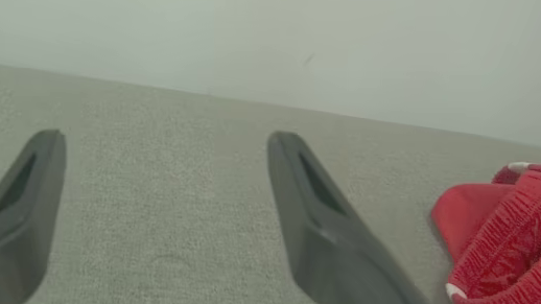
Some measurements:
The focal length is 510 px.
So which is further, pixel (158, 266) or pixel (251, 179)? pixel (251, 179)
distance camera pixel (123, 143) ~14.1 inches
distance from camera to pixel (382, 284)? ~3.0 inches
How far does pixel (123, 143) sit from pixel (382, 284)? ~12.1 inches
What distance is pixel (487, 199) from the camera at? ~14.2 inches
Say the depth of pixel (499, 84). ~30.7 inches
